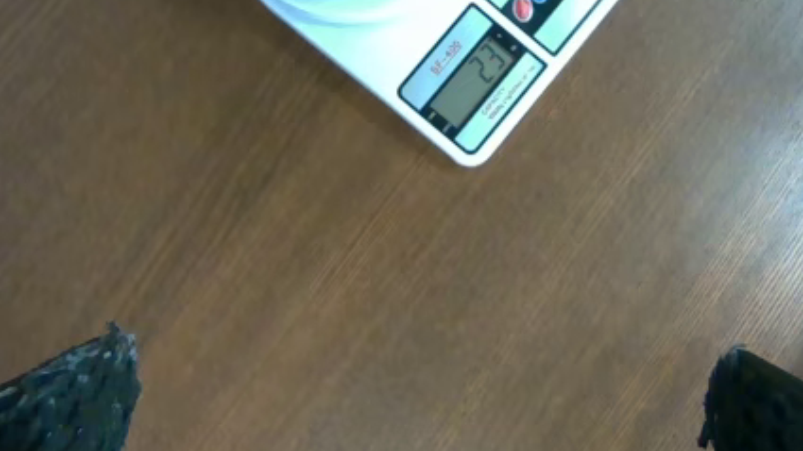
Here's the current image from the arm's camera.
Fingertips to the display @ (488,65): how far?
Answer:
about 26.4 cm
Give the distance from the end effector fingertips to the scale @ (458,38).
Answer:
about 26.8 cm
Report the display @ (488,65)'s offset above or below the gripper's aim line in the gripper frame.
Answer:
down by 3.0 cm
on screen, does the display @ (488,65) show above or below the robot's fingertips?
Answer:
above
